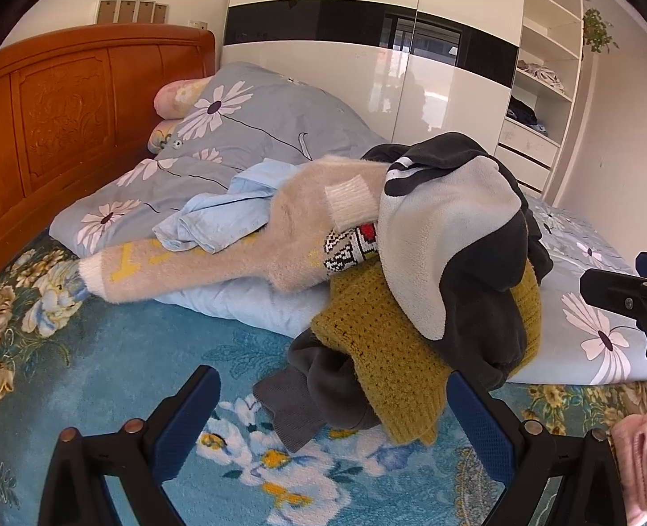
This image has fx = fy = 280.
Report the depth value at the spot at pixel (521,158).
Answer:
127.1cm
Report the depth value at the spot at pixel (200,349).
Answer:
30.0cm
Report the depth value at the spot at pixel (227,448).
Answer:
21.1cm
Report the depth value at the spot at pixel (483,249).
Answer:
22.7cm
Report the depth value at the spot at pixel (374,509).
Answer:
16.9cm
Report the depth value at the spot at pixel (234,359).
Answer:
29.8cm
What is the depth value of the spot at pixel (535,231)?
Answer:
38.6cm
